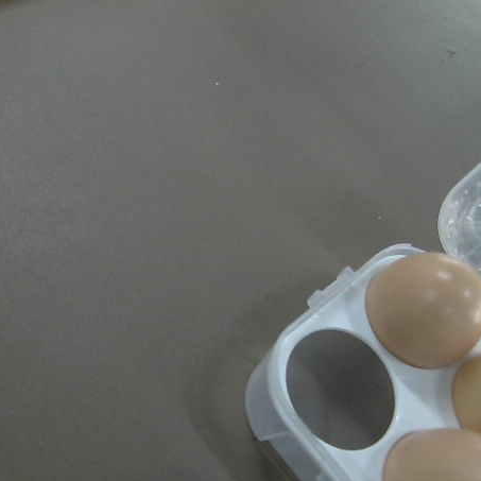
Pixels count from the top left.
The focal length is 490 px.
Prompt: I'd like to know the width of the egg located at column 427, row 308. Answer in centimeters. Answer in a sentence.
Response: The breadth of the egg located at column 427, row 308 is about 4.1 centimeters.

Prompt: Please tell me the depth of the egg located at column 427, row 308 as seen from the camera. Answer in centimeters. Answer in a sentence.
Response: The z-distance from the camera to the egg located at column 427, row 308 is 16.7 centimeters.

